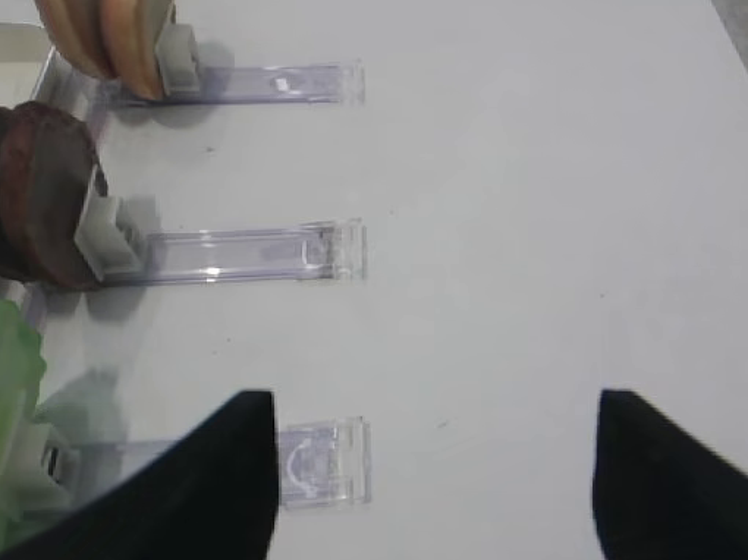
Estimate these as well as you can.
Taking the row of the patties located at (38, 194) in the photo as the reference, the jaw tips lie below it.
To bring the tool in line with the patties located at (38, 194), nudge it left.
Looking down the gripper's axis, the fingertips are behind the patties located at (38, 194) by 8.3 inches.
